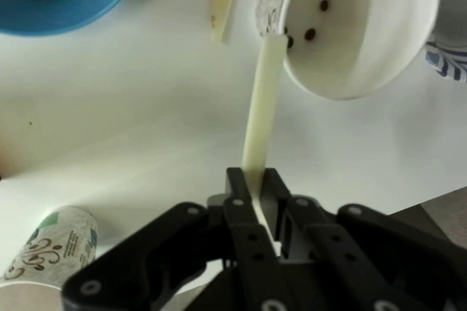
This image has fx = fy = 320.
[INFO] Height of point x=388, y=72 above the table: 11 centimeters.
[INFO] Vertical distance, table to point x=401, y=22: 9 centimeters.
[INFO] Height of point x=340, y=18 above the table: 3 centimeters.
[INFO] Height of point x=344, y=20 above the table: 4 centimeters.
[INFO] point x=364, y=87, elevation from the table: 11 centimeters.
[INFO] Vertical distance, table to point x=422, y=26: 11 centimeters.
